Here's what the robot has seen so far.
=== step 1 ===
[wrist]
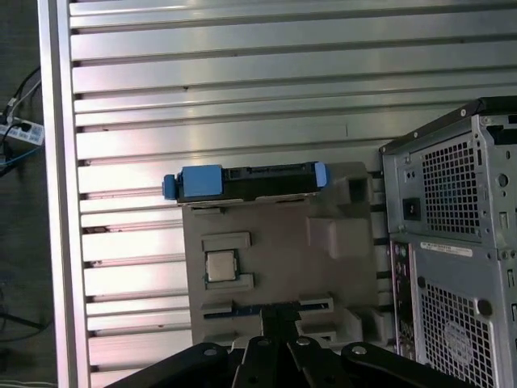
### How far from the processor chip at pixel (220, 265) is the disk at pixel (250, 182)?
Straight-line distance, the disk at pixel (250, 182) to the processor chip at pixel (220, 265): 6.4 in.

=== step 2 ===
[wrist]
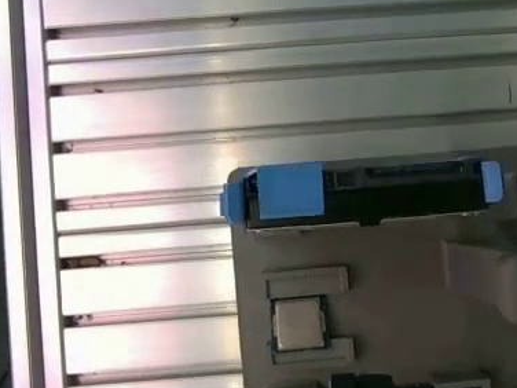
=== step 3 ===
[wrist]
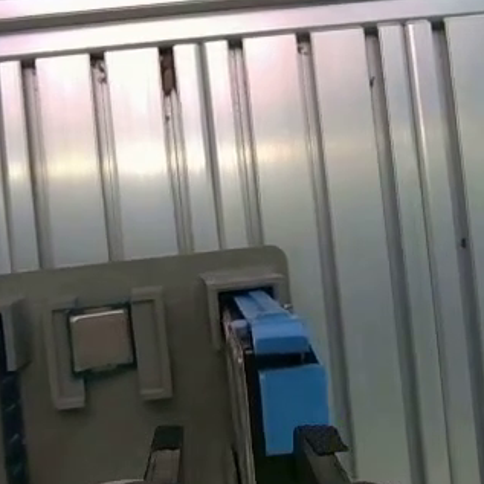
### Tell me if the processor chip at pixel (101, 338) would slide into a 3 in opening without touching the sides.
Yes.

